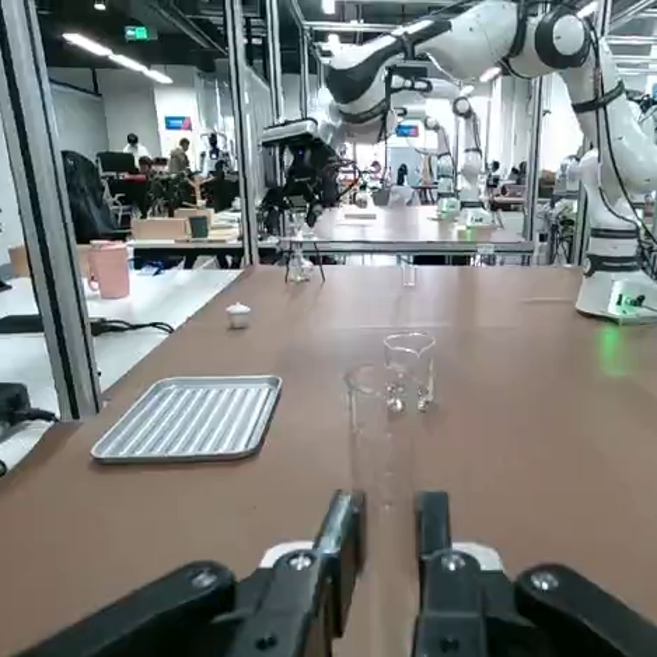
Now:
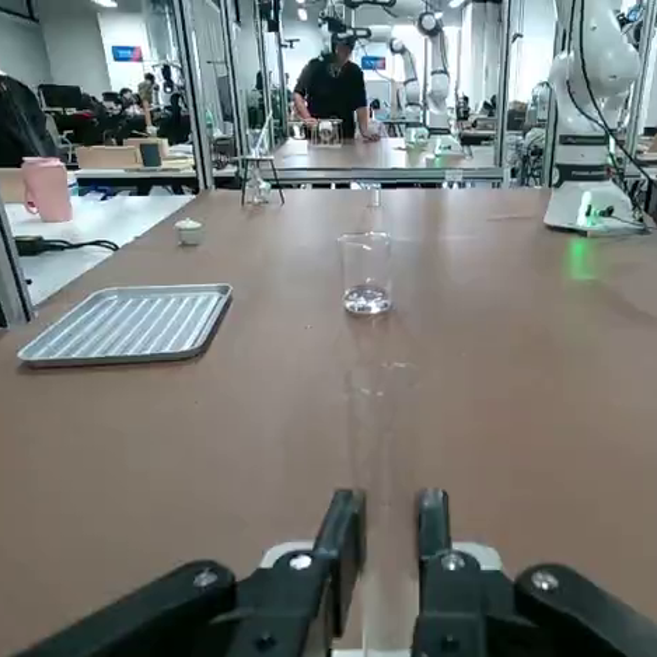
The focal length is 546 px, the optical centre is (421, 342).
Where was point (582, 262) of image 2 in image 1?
[613, 354]
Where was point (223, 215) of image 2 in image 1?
[268, 294]
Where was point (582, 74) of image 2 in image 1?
[612, 172]
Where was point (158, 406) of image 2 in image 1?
[220, 512]
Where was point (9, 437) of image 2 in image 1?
[86, 541]
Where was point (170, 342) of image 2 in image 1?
[227, 439]
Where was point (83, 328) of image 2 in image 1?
[146, 421]
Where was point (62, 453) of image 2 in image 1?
[135, 560]
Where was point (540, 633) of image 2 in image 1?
on the gripper
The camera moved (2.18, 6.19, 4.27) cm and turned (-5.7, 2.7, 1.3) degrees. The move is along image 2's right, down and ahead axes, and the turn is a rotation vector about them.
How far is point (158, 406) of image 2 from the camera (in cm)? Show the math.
Same point in image 1: (220, 512)
Lens distortion: small
Corrected for the turn = (220, 512) rotated by (5.7, -2.7, -1.3) degrees = (199, 461)
Parallax in y = 461 - 406 = 55 px
Pixels from centre = 461 - 342 = 119 px
Depth = (focal length * move down - pixels from centre * move ahead) / parallax = (546 * 6.19 - 119 * 4.27) / 55 = (3379.74 - 508.13) / 55 = 2871.61 / 55 = 52.2 cm
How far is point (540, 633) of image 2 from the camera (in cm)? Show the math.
Same point in image 1: it moves with the camera, so can't triangulate
Estimated depth ~ 9.6 cm
